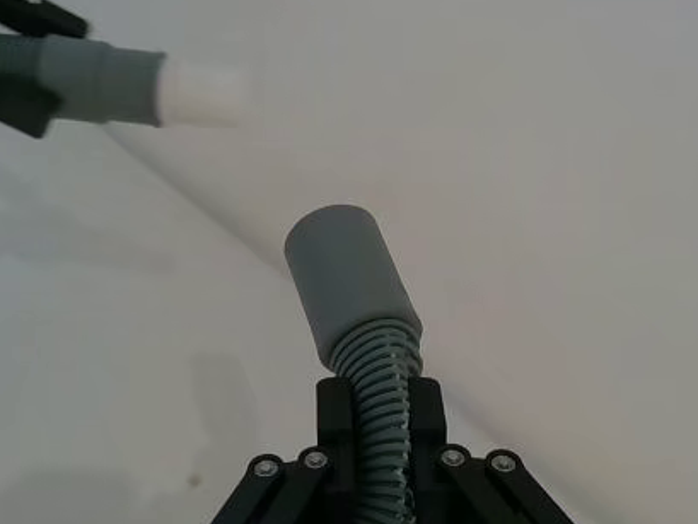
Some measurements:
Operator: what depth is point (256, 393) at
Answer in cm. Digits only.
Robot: 32.7
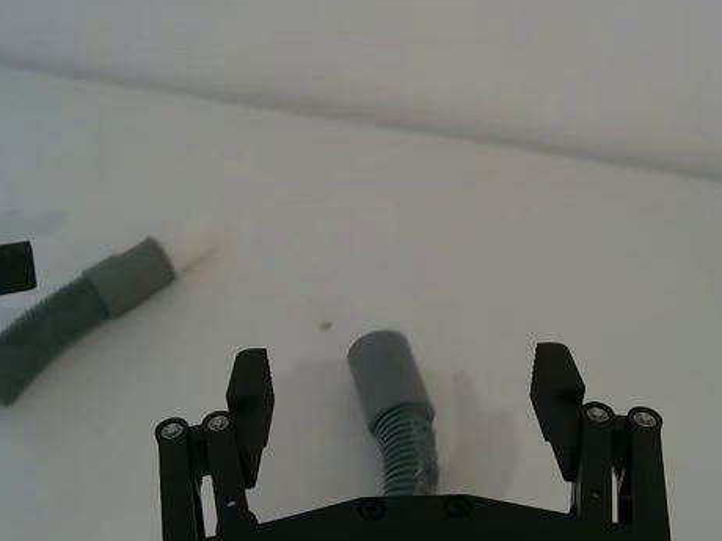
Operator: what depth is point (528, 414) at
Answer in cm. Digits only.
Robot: 24.7
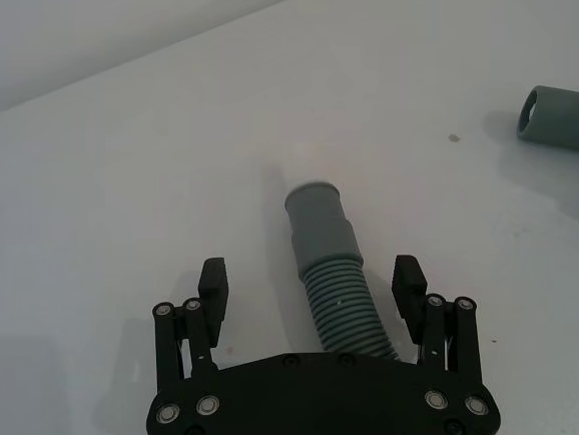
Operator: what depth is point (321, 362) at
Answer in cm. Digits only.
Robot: 10.9
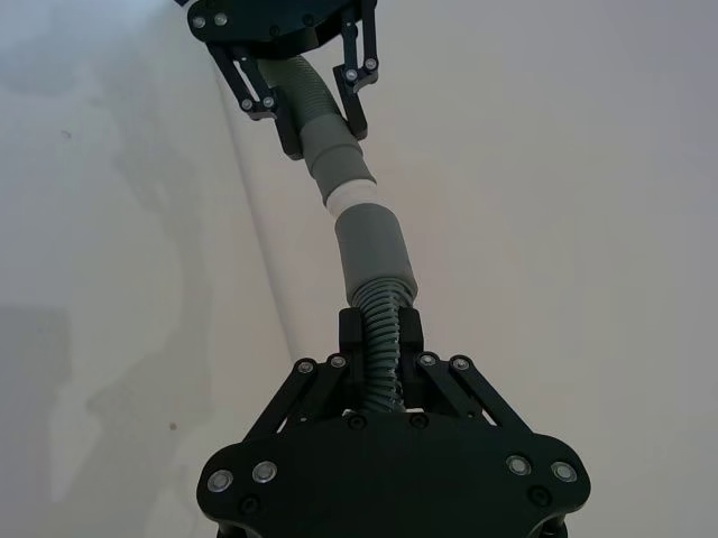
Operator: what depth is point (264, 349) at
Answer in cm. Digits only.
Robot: 40.3
